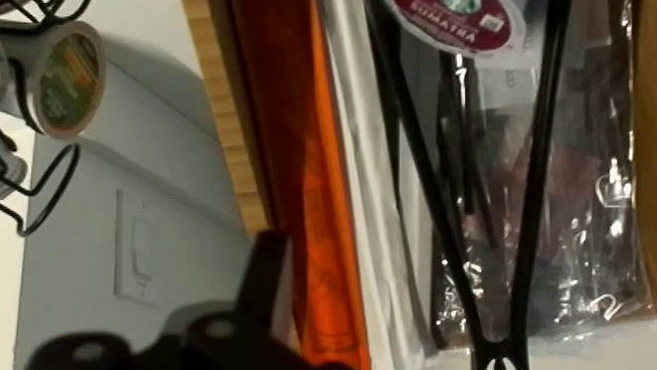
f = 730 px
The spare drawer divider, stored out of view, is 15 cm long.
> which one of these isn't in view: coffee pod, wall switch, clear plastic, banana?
Banana
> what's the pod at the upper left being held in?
A black wire rack
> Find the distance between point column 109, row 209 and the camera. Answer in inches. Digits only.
29.1
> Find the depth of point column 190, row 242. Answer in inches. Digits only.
33.6
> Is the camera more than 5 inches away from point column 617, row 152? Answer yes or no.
Yes
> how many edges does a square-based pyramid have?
8 edges
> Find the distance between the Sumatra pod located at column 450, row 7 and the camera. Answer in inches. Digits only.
8.7
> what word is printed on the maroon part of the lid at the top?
SUMATRA
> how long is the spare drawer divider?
15 cm
